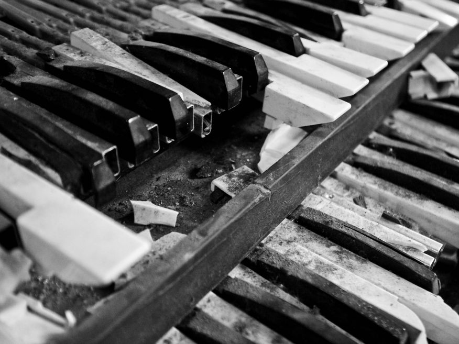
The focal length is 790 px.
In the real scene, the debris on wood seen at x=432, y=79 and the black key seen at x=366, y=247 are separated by 179 mm, point to point.
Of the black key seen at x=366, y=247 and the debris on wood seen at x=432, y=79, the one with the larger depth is the debris on wood.
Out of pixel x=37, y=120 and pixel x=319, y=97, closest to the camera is pixel x=37, y=120.
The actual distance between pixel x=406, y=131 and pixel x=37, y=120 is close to 250 mm.
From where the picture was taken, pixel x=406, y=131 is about 511 mm away.
